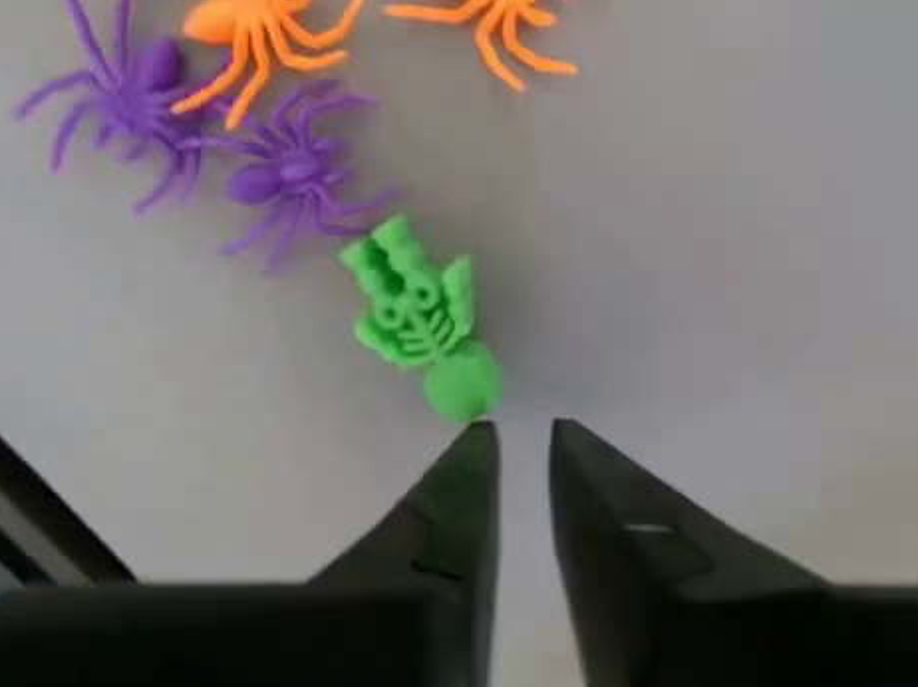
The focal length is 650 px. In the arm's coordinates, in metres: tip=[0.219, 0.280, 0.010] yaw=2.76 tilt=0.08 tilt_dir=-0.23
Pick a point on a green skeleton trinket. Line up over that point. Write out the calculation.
Green skeleton trinket: at (414, 320)
Going straight down, the gripper lands at: (532, 404)
Offset right in the picture ≈ -0.021 m
Offset up in the picture ≈ 0.020 m
Picture right, in the arm's axes = (cos(yaw), sin(yaw)) = (cos(2.76), sin(2.76)) = (-0.928, 0.372)
Picture up, in the arm's axes = (-sin(yaw), cos(yaw)) = (-0.372, -0.928)
Move = offset right * picture right + offset up * picture up = -0.021 * (-0.928, 0.372) + 0.020 * (-0.372, -0.928) = (0.012, -0.026) m
Goal = tip + move = (0.219, 0.280) + (0.012, -0.026) = (0.231, 0.254) m
Length of the move = sqrt(0.012^2 + (-0.026)^2) = 0.029 m
Lined up before the move (within 0.02 m)? 0.029 >= 0.02, so no
